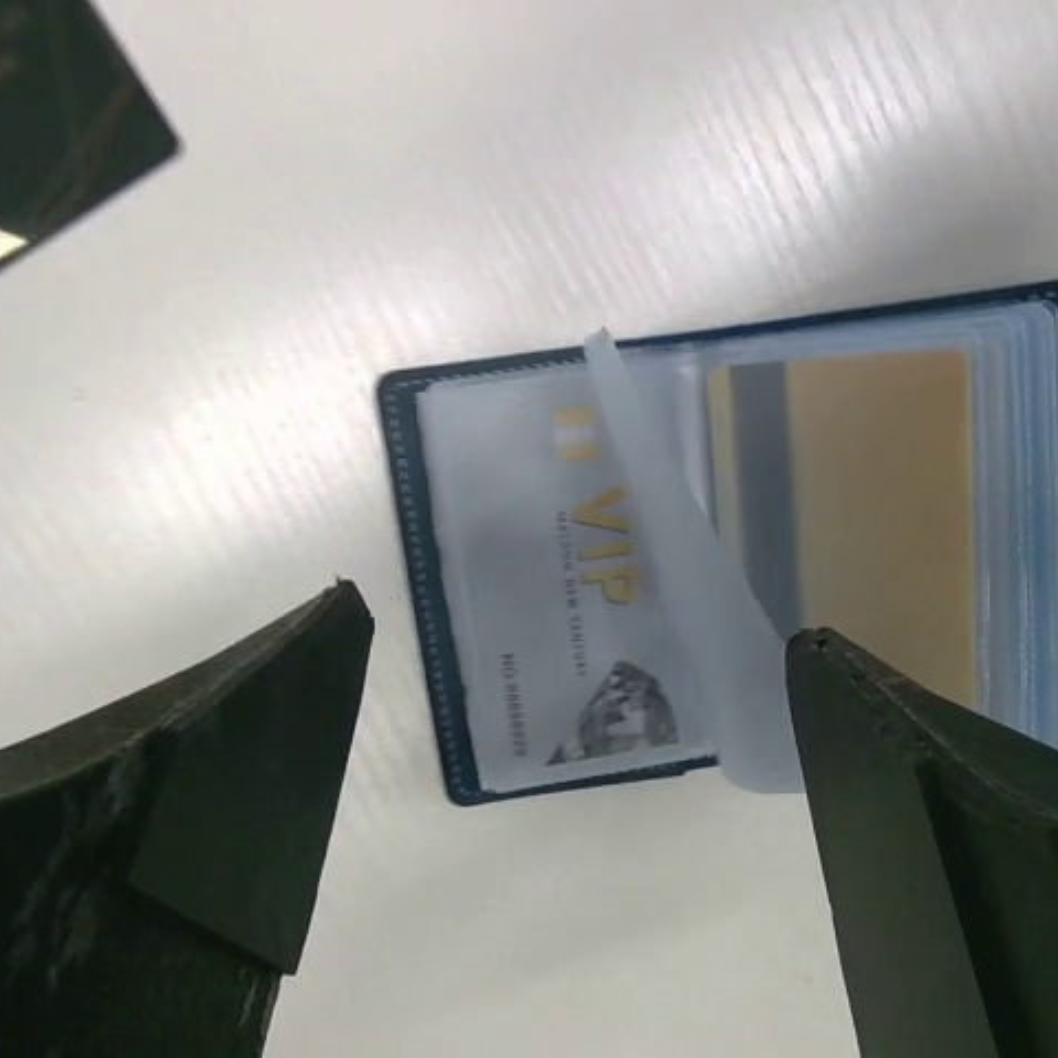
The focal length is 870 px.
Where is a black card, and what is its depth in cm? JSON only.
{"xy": [25, 115], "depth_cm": 18.2}
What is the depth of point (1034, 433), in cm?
15.3
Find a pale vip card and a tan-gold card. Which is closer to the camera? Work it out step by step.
Pale vip card: pixel (580, 693), depth ≈ 20.1 cm
Tan-gold card: pixel (845, 468), depth ≈ 17.1 cm
Compare the depths: 17.1 < 20.1
Closer: tan-gold card
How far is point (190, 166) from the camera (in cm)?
18.5
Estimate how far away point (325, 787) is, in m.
0.146
